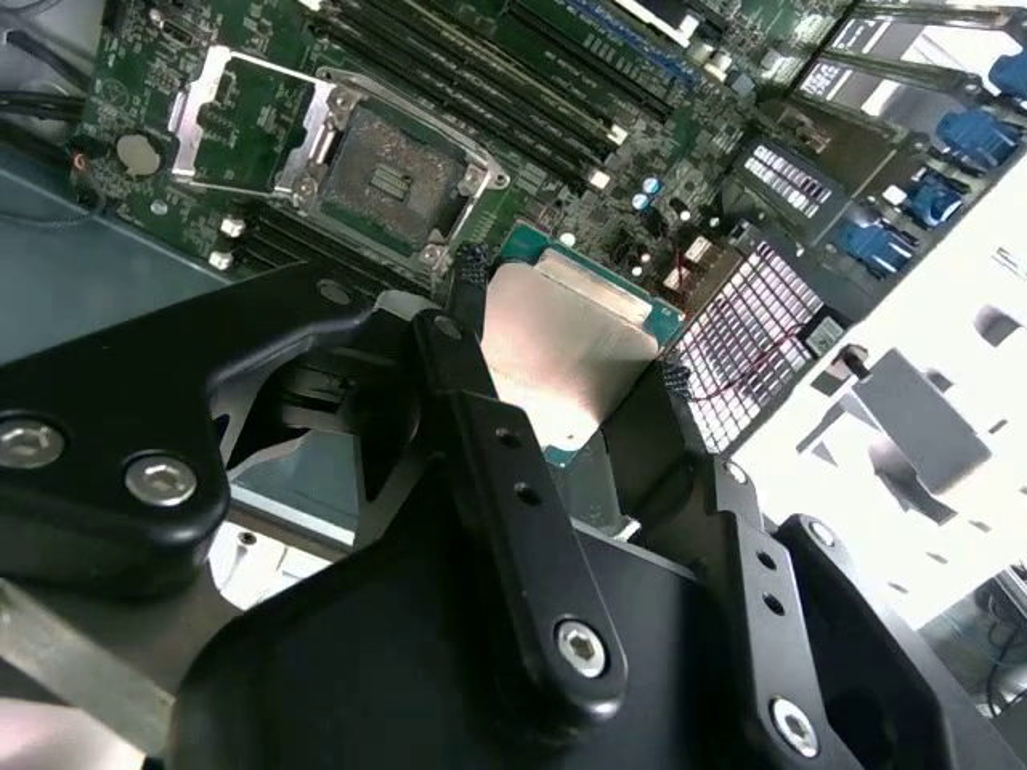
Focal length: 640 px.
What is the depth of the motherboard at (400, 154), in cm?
31.7
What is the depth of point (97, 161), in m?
0.317
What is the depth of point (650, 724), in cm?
6.6
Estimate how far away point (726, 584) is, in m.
0.085
